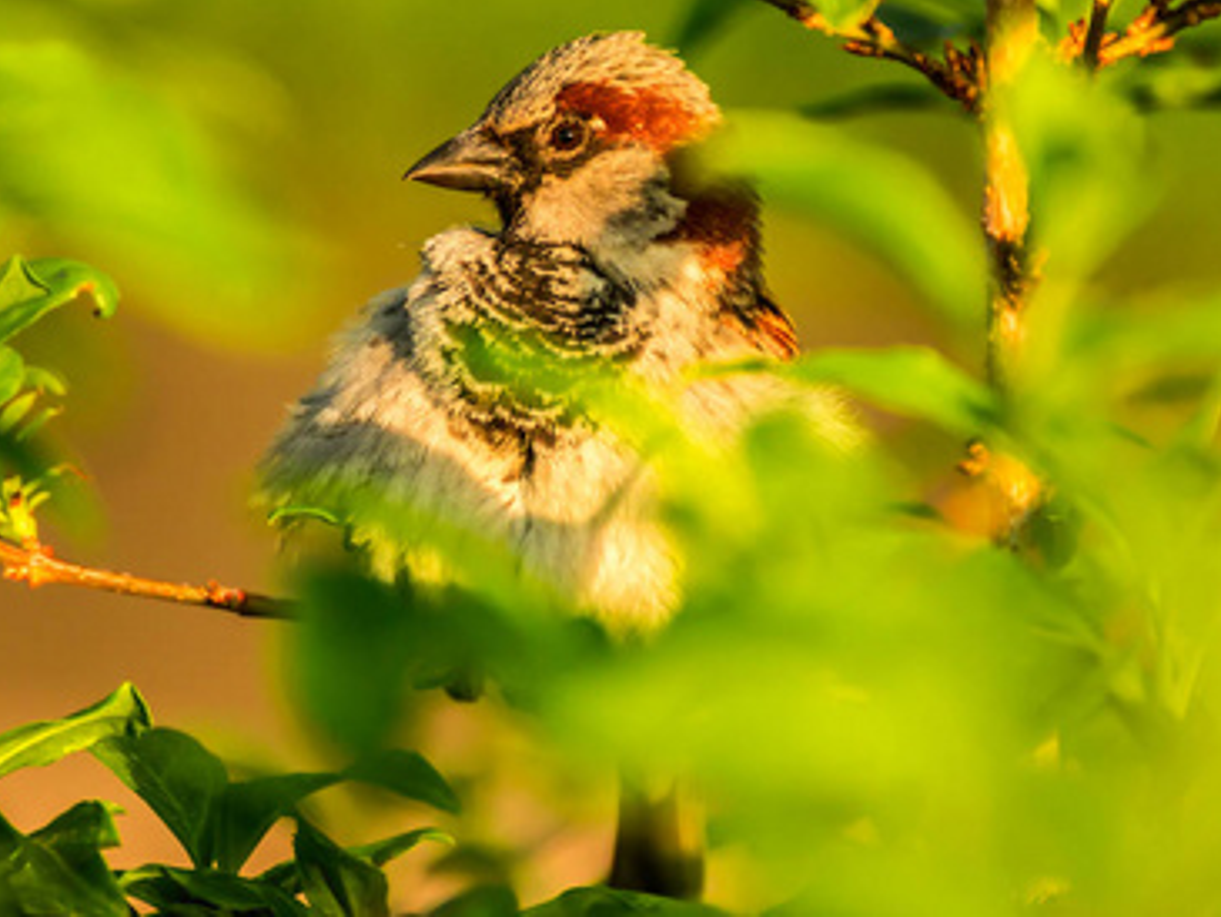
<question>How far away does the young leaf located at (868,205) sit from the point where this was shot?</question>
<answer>33.7 centimeters</answer>
